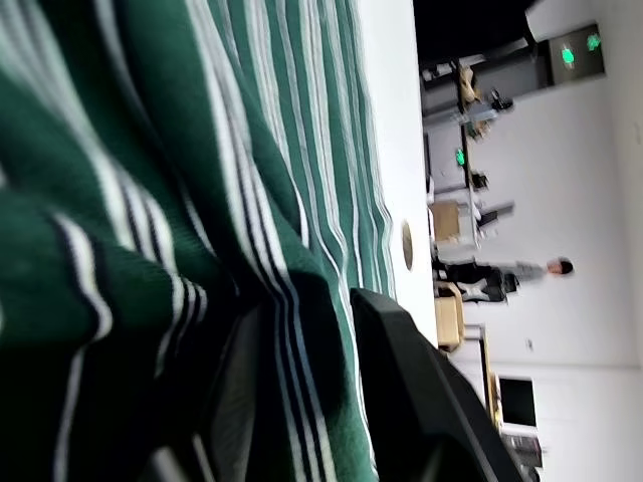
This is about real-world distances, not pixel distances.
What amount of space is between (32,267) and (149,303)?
0.02m

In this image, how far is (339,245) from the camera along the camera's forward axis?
0.544ft

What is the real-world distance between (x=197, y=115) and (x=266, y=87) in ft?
0.21

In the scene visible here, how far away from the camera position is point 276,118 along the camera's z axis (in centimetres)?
13.3

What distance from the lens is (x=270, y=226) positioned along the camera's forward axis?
9.1 centimetres

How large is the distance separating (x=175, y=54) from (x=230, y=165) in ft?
0.09

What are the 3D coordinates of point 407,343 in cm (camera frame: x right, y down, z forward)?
(1.9, 1.9, 6.8)

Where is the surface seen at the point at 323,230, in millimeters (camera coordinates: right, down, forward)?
(1, -15, 153)

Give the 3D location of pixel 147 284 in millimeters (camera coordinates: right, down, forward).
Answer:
(-41, 6, 73)

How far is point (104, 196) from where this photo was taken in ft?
0.23

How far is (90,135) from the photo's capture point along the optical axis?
71 mm

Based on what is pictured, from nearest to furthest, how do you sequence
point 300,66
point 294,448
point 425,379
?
1. point 425,379
2. point 294,448
3. point 300,66

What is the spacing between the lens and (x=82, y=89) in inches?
2.74

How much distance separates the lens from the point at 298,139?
5.63 inches

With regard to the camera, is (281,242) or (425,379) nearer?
(425,379)

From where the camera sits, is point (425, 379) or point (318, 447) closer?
point (425, 379)

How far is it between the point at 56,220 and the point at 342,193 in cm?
13.5

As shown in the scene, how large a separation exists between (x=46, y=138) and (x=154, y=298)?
4.1 cm

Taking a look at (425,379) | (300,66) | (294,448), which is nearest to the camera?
(425,379)

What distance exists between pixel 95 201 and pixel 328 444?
0.293 feet

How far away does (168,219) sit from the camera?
0.08 metres

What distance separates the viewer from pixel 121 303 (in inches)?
2.76
